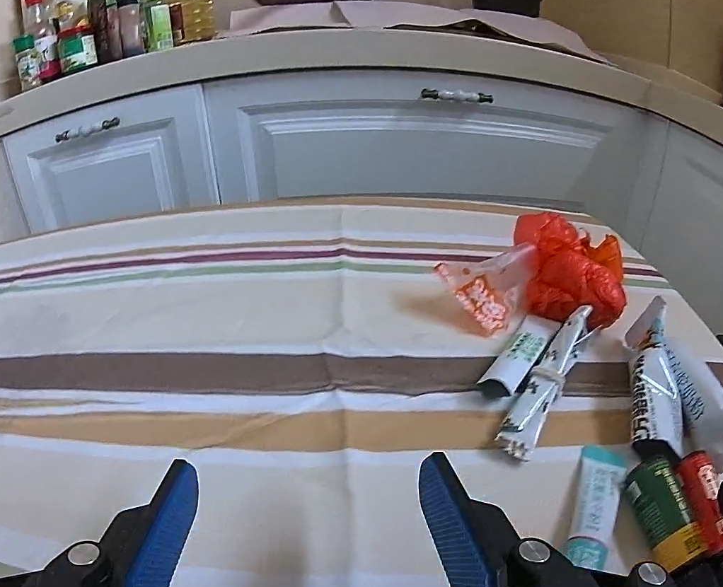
Point (634, 199) appears at a camera distance of seventy-six centimetres.
As far as I can tell, point (103, 326) is twenty-five centimetres from the camera.
The distance between the lens and point (424, 65) is sixty centimetres.
